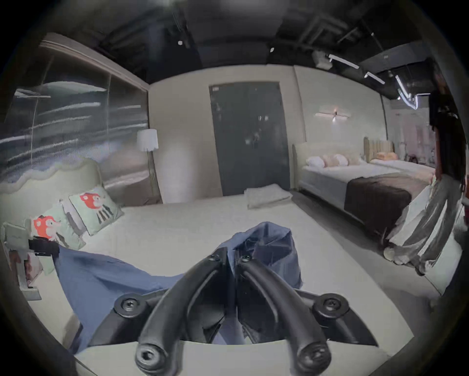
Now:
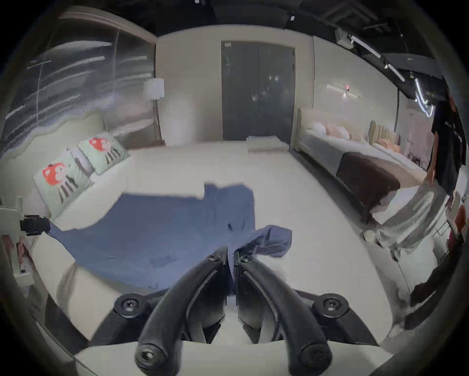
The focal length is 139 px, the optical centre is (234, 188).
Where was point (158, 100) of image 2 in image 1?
[153, 151]
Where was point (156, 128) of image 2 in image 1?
[153, 182]
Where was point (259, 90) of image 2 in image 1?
[251, 132]
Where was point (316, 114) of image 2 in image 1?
[311, 148]
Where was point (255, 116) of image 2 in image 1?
[251, 161]
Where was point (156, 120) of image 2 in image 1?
[153, 172]
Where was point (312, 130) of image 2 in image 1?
[310, 166]
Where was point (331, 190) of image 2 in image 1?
[341, 225]
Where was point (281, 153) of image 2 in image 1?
[284, 205]
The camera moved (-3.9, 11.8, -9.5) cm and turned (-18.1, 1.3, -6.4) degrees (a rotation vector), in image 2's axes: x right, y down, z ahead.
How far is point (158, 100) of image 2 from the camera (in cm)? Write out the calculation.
Same point in image 1: (153, 151)
Lens distortion: too large to triangulate
Depth by eye ≈ 218.3 cm
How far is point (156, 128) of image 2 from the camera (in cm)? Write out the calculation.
Same point in image 1: (153, 182)
Lens distortion: too large to triangulate
Depth by eye ≈ 234.2 cm
